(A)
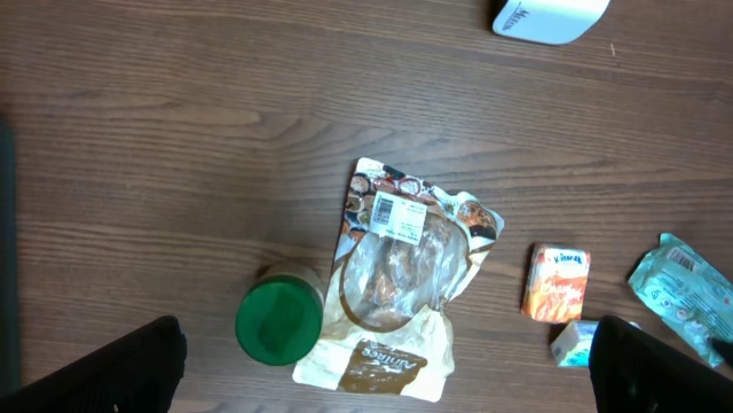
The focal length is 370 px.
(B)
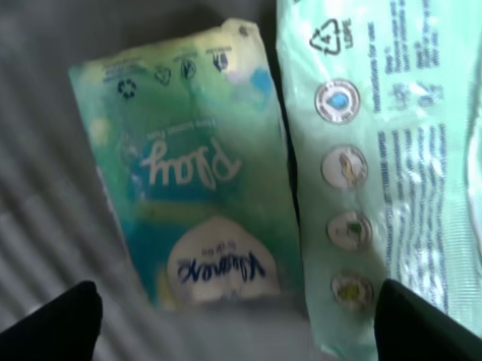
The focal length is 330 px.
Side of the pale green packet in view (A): right.
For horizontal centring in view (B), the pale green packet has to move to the left.
